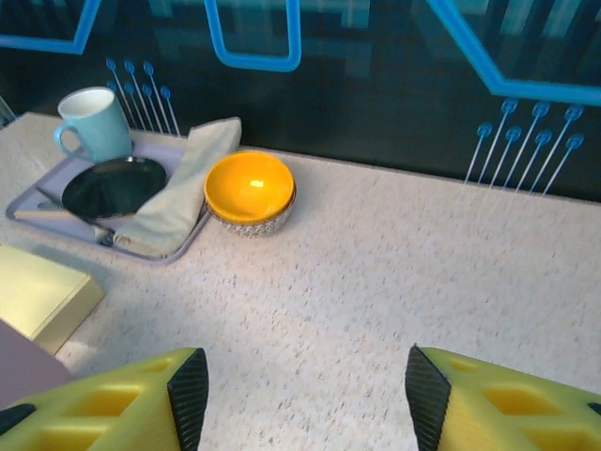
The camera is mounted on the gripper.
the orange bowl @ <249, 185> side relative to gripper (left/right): left
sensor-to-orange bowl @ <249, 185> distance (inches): 19
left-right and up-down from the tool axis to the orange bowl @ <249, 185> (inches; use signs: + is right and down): (-3, 4)
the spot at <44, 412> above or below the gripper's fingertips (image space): below
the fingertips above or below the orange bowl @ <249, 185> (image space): below
